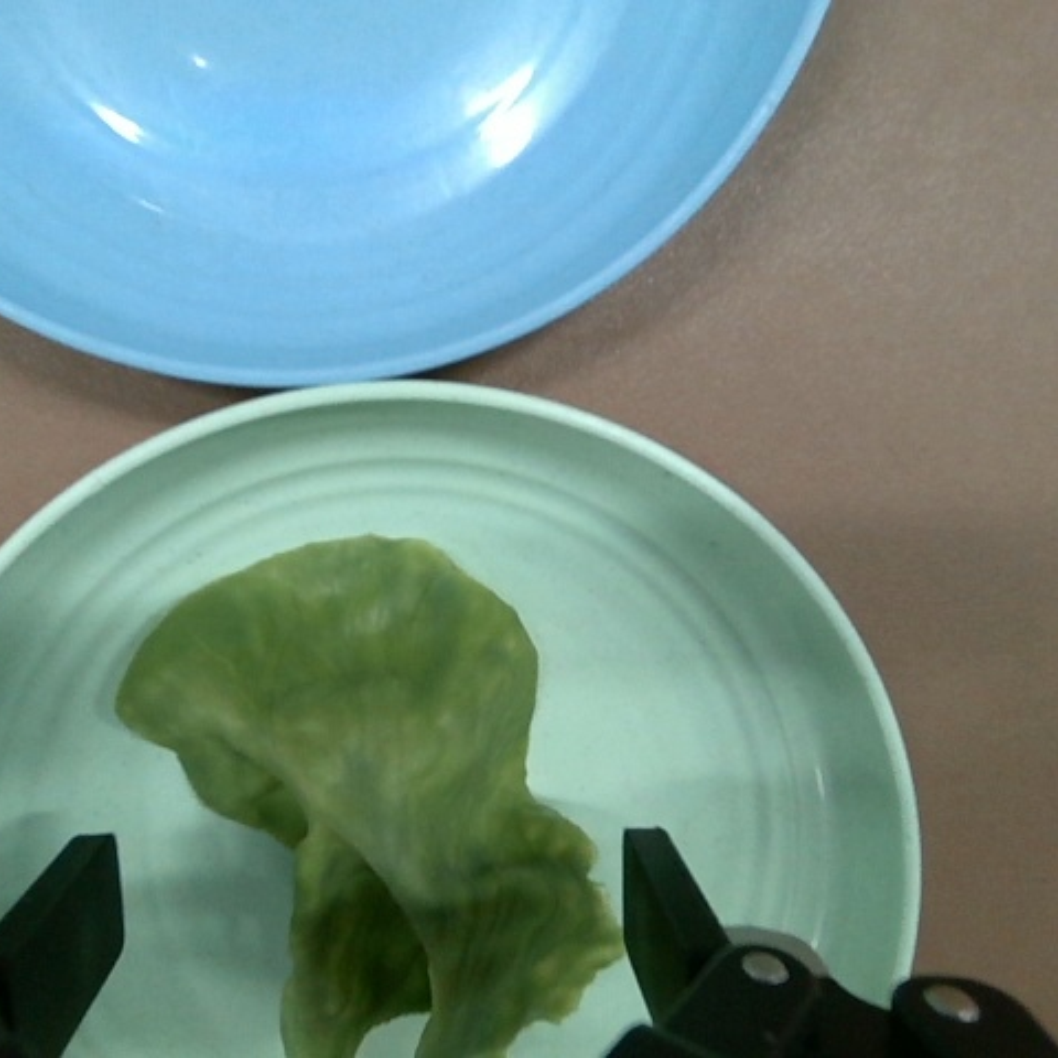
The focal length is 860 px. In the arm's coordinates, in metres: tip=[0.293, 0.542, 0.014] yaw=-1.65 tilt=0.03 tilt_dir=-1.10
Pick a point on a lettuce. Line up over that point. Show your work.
Lettuce: at (382, 761)
Spot straight below the gripper: (374, 842)
Gap right in the picture ≈ 0.002 m
Gap up in the picture ≈ 0.022 m
Picture right, in the arm's axes = (cos(yaw), sin(yaw)) = (cos(-1.65), sin(-1.65)) = (-0.079, -0.997)
Picture up, in the arm's axes = (-sin(yaw), cos(yaw)) = (0.997, -0.079)
Move = gap right × picture right + gap up × picture up = 0.002 × (-0.079, -0.997) + 0.022 × (0.997, -0.079) = (0.022, -0.004) m
Goal = tip + move = (0.293, 0.542) + (0.022, -0.004) = (0.315, 0.538) m
Length of the move = √(0.022² + (-0.004)²) = 0.022 m
Already lined up (within 0.02 m)? 0.022 ≥ 0.02, so no
